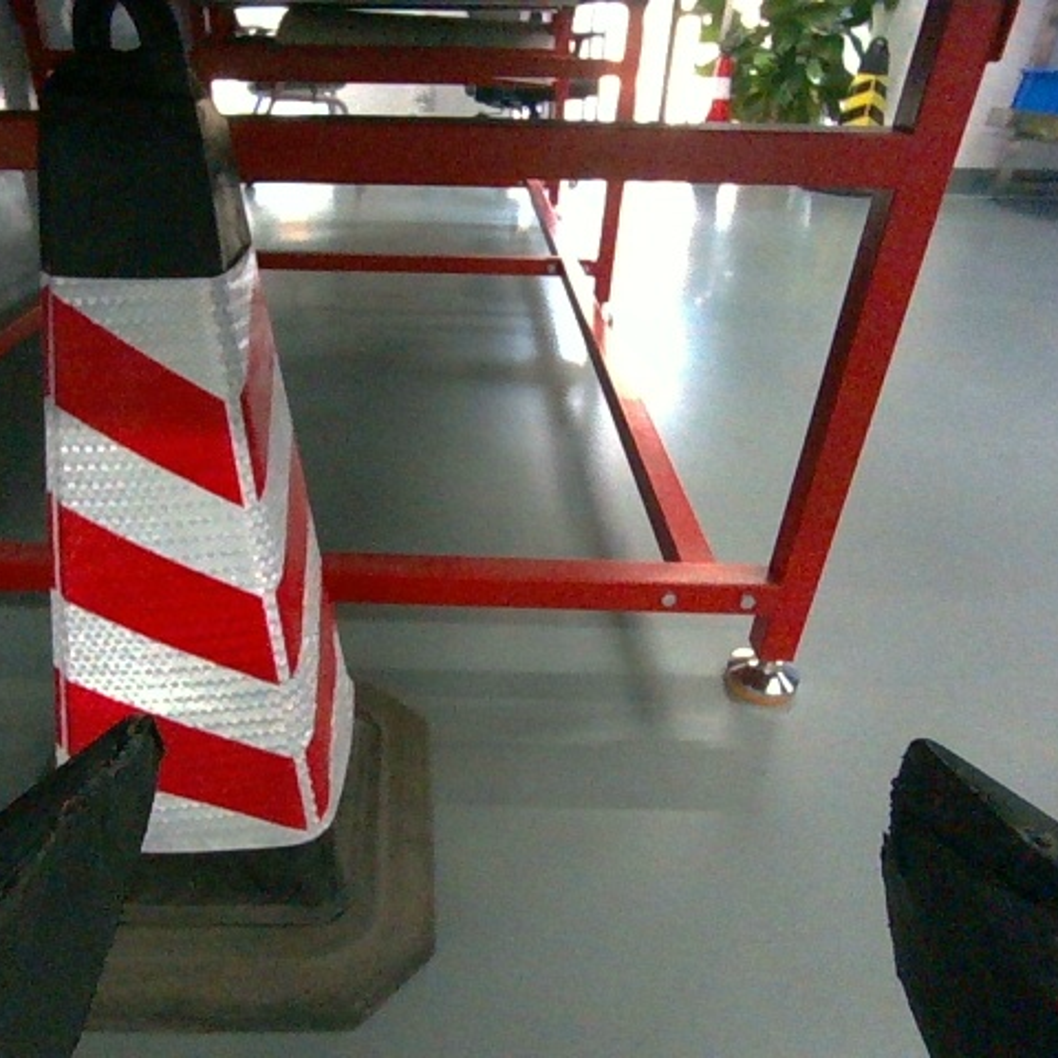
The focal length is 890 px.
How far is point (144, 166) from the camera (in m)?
0.479
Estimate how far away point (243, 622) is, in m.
0.590
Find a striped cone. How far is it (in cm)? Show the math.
Location: (195, 616)
Edges: (46, 430), (289, 419)
Apparent span = sqrt((289 - 46)^2 + (430 - 419)^2) = 243 px
Actual span: about 16.3 cm
Depth = focal length * actual span / apparent span = 890 * 16.3 / 243 = 59.7 cm
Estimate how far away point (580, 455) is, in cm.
152.0
